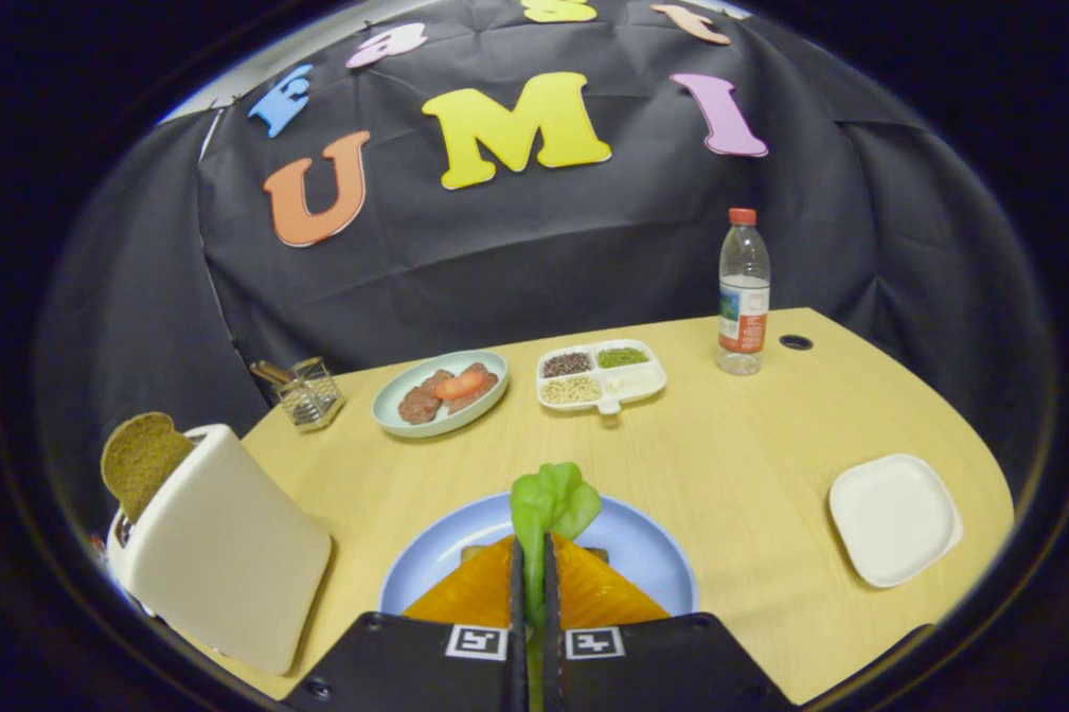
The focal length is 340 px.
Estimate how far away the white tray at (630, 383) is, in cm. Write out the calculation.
True size ≈ 16.9 cm
Edges: (535, 388), (664, 370)
Size in the image = sqrt((664 - 535)^2 + (388 - 370)^2) = 130 px
Depth = focal length * true size / size in the image = 340 * 16.9 / 130 = 44.2 cm
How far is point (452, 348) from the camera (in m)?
0.767
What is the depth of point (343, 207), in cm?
56.3
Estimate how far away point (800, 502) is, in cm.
20.6
